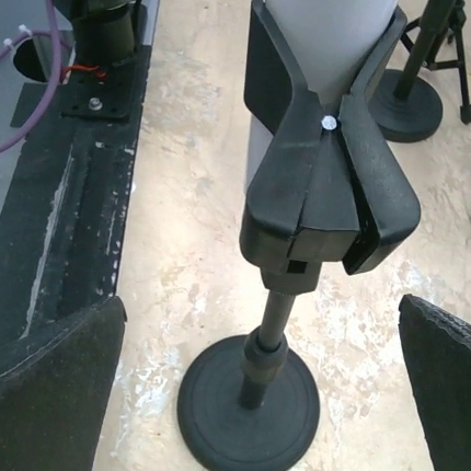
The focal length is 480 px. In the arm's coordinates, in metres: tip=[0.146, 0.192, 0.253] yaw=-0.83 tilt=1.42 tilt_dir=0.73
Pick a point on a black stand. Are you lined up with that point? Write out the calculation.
Black stand: pixel (331, 198)
Where the gripper would land if lowered straight down: (257, 333)
Gap right in the picture ≈ 0.013 m
Gap up in the picture ≈ 0.011 m
Picture right, in the arm's axes = (cos(yaw), sin(yaw)) = (cos(-0.83), sin(-0.83)) = (0.675, -0.738)
Picture up, in the arm's axes = (-sin(yaw), cos(yaw)) = (0.738, 0.675)
Move = gap right × picture right + gap up × picture up = 0.013 × (0.675, -0.738) + 0.011 × (0.738, 0.675) = (0.017, -0.002) m
Target = tip + move = (0.146, 0.192) + (0.017, -0.002) = (0.163, 0.190) m
Distance to move = √(0.017² + (-0.002)²) = 0.017 m
Lined up (within 0.02 m)? 0.017 < 0.02, so yes
